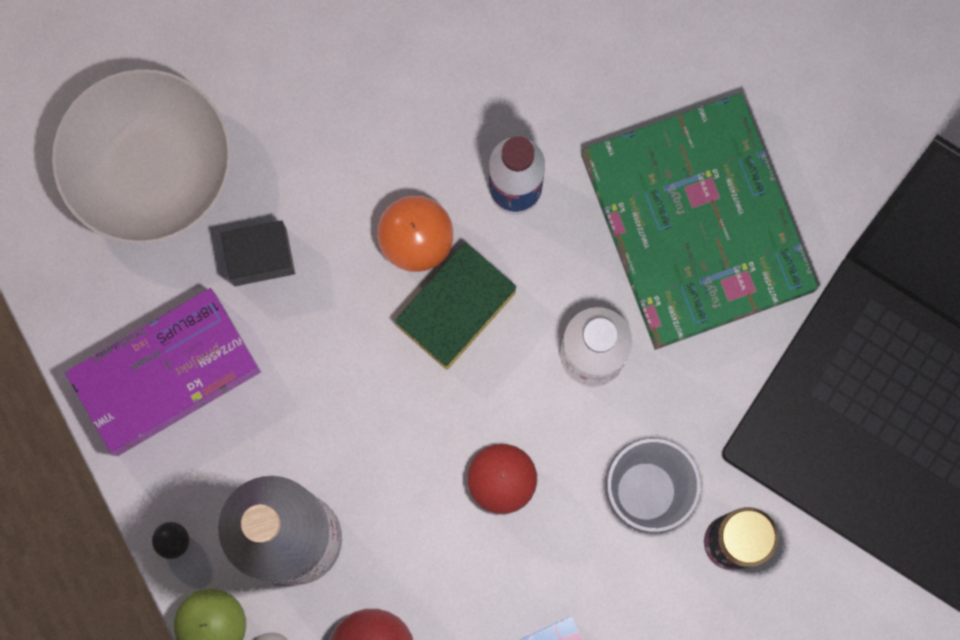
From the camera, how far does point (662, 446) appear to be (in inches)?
72.38

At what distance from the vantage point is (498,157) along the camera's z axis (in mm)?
1834

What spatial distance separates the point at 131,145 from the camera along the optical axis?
1963 mm

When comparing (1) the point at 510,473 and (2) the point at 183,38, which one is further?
(2) the point at 183,38

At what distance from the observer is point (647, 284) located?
1915 millimetres

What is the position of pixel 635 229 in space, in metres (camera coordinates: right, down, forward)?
(0.150, -0.087, 1.923)

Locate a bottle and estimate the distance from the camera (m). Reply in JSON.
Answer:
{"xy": [279, 531], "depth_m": 1.619}

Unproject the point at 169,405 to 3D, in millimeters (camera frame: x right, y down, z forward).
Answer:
(-293, 81, 1888)

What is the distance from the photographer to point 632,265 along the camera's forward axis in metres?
1.92

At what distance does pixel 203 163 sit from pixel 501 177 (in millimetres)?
313

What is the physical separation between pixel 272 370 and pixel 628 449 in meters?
0.36

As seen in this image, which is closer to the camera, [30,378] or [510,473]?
[510,473]

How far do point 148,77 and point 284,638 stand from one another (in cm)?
55.5

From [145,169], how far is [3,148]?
0.14 meters

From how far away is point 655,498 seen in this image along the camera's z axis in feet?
6.27

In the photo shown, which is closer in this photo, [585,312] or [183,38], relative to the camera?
[585,312]

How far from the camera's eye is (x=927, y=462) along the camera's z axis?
190.6 centimetres

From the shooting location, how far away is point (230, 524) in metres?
1.66
